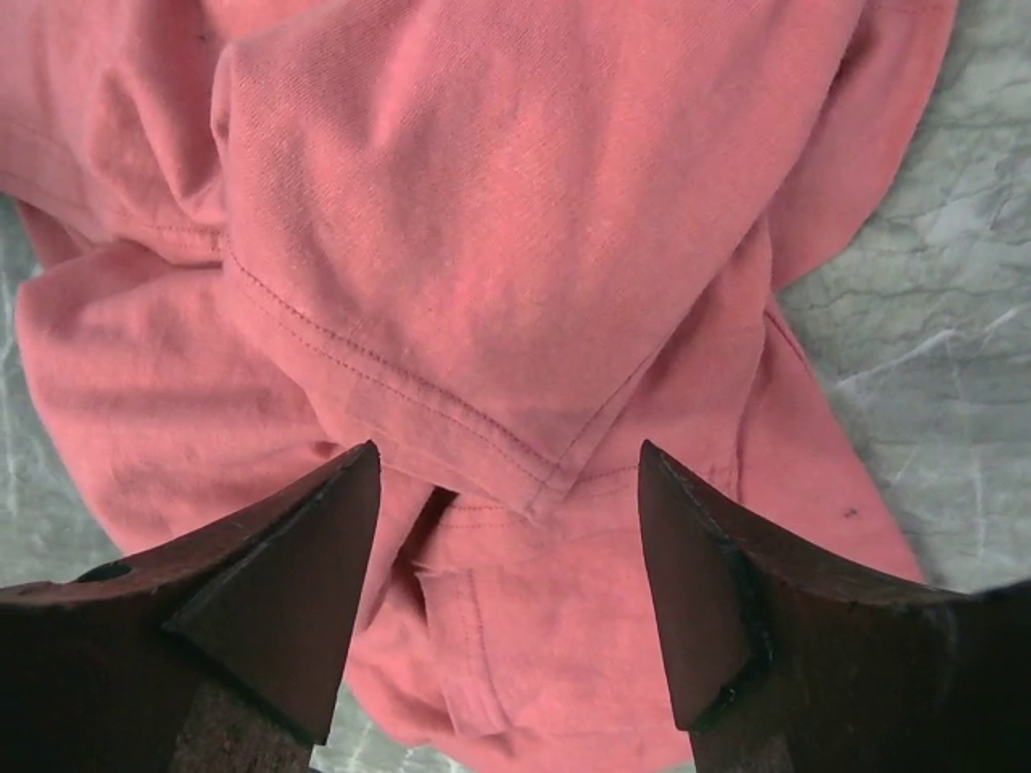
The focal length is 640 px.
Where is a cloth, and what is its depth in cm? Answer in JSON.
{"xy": [485, 237], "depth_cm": 15.3}
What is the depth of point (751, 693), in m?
0.073
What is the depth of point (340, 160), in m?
0.148
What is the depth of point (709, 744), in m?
0.090
